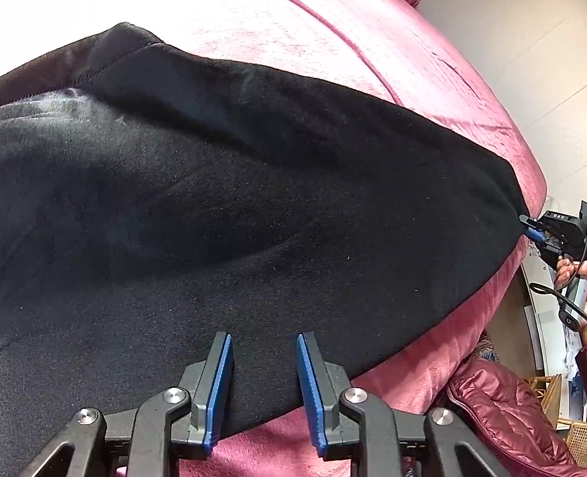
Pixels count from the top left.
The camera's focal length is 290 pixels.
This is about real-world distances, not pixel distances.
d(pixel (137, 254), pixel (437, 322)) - 18.9 cm
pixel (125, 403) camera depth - 9.3 cm
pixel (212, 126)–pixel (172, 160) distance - 3.4 cm
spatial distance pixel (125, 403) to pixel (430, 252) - 21.2 cm
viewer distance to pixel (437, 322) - 17.9 cm
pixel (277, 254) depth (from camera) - 15.4 cm
